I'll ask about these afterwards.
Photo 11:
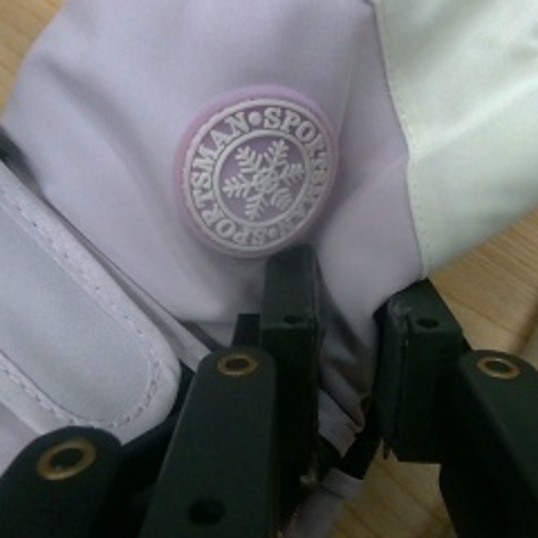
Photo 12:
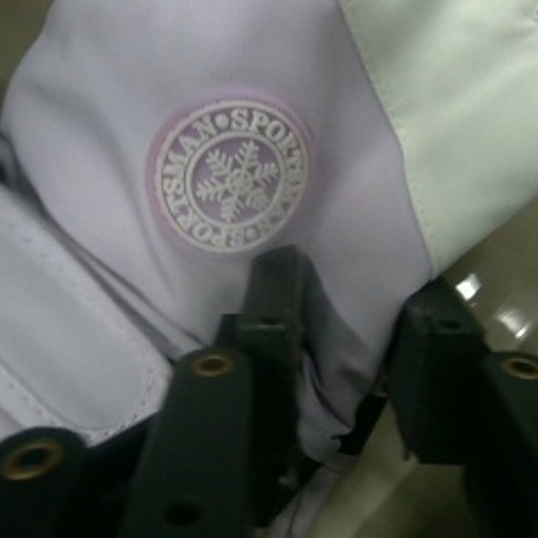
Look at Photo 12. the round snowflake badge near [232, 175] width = 27 millimetres
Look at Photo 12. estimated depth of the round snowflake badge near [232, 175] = 83 millimetres
